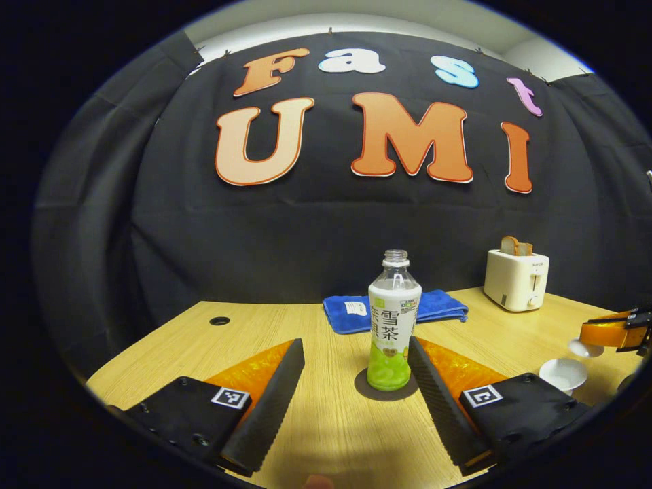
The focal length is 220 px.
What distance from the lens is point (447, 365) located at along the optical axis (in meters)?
0.092

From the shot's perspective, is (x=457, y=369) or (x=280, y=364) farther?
(x=280, y=364)

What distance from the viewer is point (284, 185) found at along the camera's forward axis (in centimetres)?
59.0

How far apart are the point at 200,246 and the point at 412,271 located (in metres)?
0.672

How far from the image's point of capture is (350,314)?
0.548m

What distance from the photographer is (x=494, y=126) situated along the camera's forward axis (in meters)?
0.513

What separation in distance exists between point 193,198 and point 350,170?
1.654 ft

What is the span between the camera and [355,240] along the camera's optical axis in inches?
23.86

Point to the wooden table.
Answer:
(327, 421)

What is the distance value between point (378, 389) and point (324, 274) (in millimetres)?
407

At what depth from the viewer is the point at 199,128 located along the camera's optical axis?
1.873ft

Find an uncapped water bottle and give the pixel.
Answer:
[394, 319]

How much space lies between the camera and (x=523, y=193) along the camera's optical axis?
0.542m

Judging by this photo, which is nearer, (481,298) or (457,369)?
(457,369)

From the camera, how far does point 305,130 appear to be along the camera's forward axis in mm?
568

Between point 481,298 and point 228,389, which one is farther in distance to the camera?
point 481,298

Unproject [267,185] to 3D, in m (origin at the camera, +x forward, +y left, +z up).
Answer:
(0.592, 0.171, 0.191)

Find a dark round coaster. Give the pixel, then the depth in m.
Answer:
[364, 388], 0.264 m

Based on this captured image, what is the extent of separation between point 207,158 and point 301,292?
0.577 m

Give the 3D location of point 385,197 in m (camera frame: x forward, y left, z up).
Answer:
(0.586, -0.166, 0.151)

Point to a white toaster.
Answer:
(517, 278)

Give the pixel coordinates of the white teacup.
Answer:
(563, 373)
